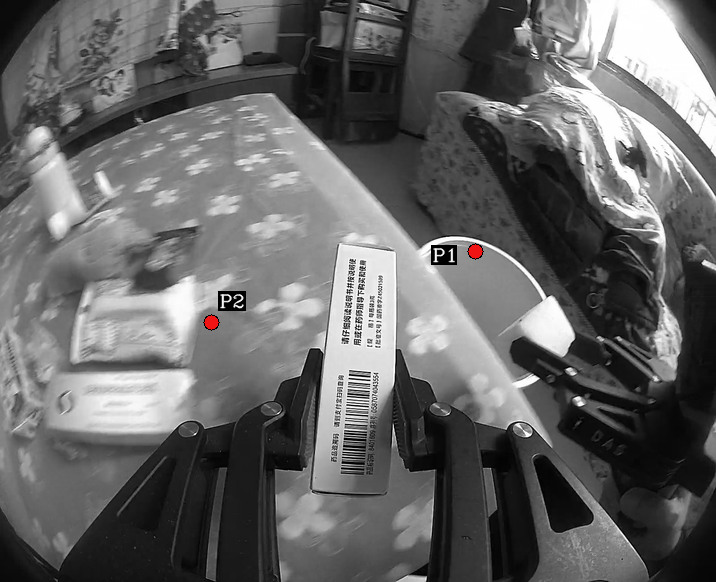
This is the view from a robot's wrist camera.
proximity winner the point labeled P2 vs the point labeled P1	The point labeled P2.
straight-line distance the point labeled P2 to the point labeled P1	0.42 meters.
